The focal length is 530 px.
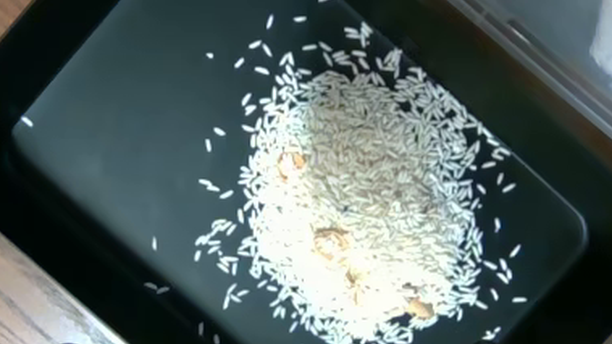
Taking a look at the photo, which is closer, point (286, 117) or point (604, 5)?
point (604, 5)

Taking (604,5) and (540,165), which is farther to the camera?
(540,165)

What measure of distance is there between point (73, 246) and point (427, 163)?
0.173 metres

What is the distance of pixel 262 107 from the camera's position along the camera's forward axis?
250 millimetres

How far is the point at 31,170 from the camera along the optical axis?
0.245 m

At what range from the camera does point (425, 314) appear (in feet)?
0.839

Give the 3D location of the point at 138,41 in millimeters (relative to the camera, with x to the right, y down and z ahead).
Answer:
(-80, -62, 246)

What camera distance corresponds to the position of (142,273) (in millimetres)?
249

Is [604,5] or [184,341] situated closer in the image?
[604,5]

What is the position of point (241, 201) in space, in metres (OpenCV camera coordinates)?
(-0.031, 0.014, 0.250)

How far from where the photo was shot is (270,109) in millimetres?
250

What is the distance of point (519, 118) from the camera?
24.3 centimetres

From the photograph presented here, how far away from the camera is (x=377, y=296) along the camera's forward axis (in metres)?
0.253

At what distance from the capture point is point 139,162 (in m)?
0.247

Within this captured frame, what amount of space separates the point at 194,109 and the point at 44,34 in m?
0.072

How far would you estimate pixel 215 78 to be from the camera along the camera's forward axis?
9.79 inches

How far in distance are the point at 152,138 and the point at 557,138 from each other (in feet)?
0.602

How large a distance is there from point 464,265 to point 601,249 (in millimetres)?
64

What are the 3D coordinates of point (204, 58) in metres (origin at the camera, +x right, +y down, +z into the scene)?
(-0.049, -0.054, 0.248)

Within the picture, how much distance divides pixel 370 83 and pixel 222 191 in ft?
0.287

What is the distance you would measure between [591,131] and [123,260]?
0.234 metres
